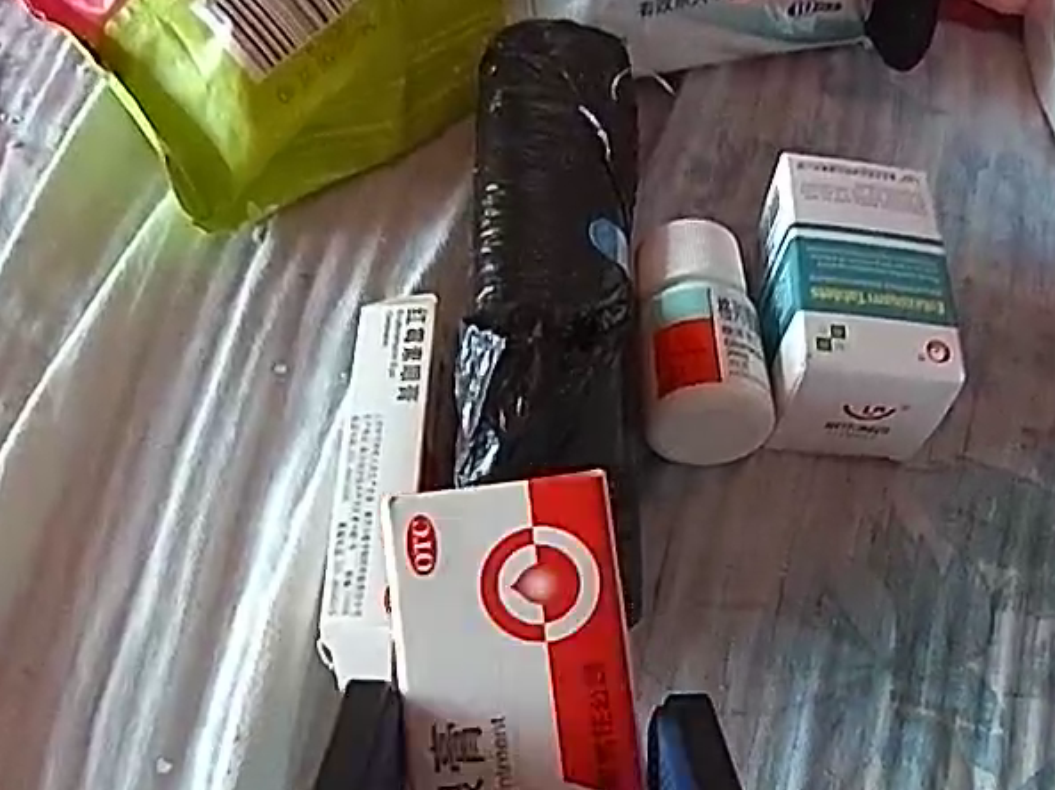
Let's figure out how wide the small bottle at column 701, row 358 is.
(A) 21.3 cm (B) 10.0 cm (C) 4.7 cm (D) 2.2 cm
D
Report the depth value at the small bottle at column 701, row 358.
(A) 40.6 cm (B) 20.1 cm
B
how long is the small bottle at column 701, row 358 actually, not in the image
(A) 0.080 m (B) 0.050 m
B
